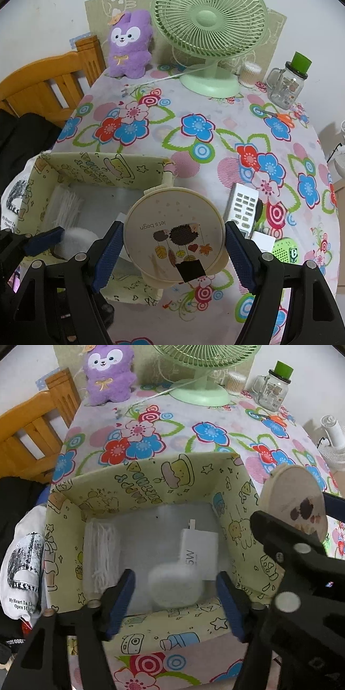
Next: the round case at (172, 233) or the spot at pixel (182, 154), which is closer to the camera?
A. the round case at (172, 233) B. the spot at pixel (182, 154)
Answer: A.
So how far away from us is the spot at pixel (214, 138) in this picture?
A. 0.183 m B. 0.319 m
Answer: B.
What's the distance to the spot at pixel (254, 136) from the camera position?
A. 0.179 m B. 0.328 m C. 0.600 m
Answer: B.
Of the spot at pixel (153, 76) and the spot at pixel (151, 199), is the latter farther from the camera?
A. No B. Yes
Answer: A.
